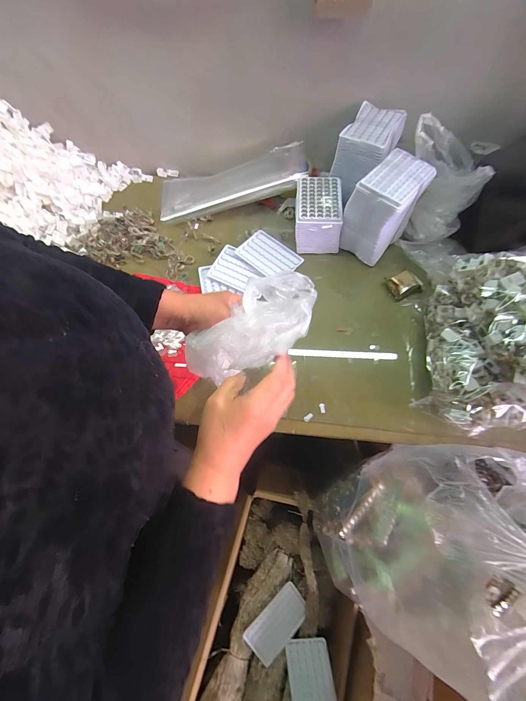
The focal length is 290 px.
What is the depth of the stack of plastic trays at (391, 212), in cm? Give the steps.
Endpoints: (411, 154), (353, 254)
True span ~ 23.3 cm
Span in pixels = sqrt((411 - 353)**2 + (254 - 154)**2) = 116 px
Depth = focal length * true span / span in pixels = 290 * 23.3 / 116 = 58.2 cm
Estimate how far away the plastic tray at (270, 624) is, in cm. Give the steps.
Endpoints: (302, 596), (252, 652)
True span ~ 15.5 cm
Span in pixels = sqrt((302 - 252)**2 + (652 - 596)**2) = 75 px
Depth = focal length * true span / span in pixels = 290 * 15.5 / 75 = 59.9 cm
